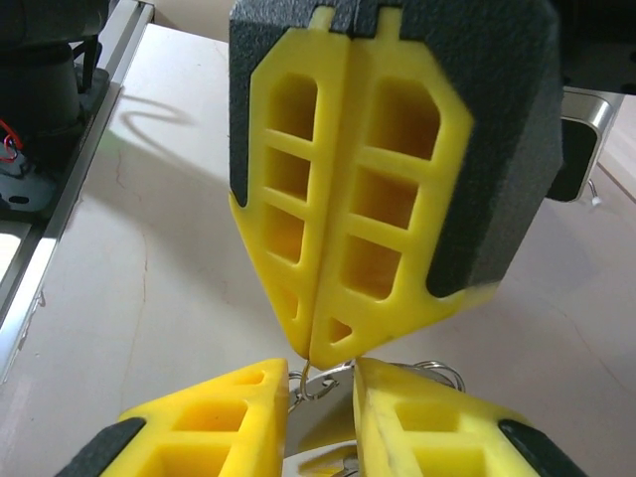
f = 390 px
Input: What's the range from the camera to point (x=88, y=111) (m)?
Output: 0.328 m.
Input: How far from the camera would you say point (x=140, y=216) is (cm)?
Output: Its depth is about 27.8 cm.
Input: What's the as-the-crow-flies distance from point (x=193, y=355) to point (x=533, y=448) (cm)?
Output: 19.8 cm
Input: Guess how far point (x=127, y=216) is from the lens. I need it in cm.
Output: It's about 27.5 cm away.
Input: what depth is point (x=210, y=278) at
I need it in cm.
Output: Maybe 26.1 cm.
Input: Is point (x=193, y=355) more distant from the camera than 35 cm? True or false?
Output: false
